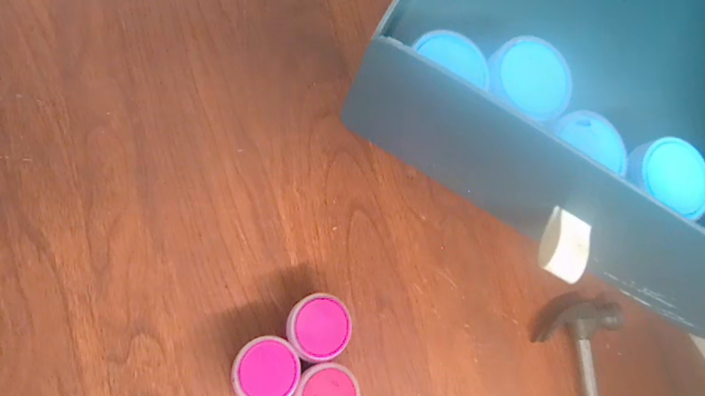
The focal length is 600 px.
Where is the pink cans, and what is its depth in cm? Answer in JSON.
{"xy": [265, 373], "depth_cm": 30.3}
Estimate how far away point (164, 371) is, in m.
0.32
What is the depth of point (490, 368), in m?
0.38
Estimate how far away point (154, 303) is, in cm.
32.4
